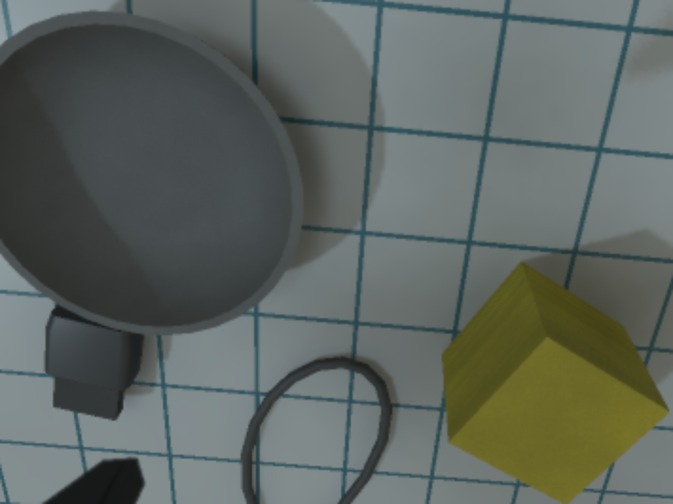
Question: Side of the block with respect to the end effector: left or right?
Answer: My answer: right.

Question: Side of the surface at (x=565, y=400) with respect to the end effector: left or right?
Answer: My answer: right.

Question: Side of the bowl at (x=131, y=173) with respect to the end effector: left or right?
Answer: My answer: left.

